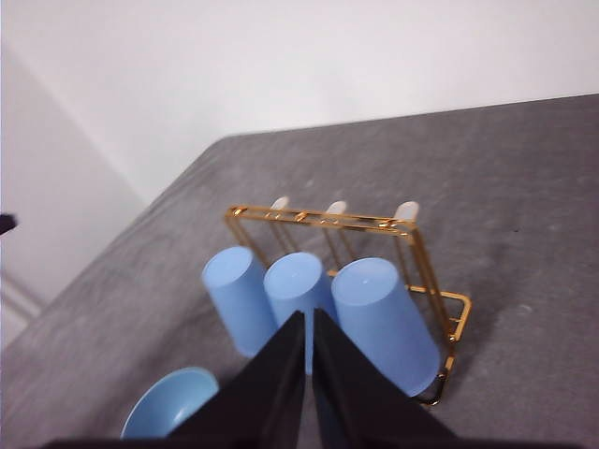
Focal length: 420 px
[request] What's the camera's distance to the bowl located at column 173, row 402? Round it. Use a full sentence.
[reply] The bowl located at column 173, row 402 sits 49 cm from the camera.
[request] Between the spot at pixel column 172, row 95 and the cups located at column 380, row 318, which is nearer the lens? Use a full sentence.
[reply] Out of the cups located at column 380, row 318 and the spot at pixel column 172, row 95, closest to the camera is the cups located at column 380, row 318.
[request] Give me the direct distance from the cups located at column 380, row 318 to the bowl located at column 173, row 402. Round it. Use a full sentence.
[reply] The vector from the cups located at column 380, row 318 to the bowl located at column 173, row 402 has a length of 30 cm.
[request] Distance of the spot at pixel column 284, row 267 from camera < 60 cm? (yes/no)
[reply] Yes
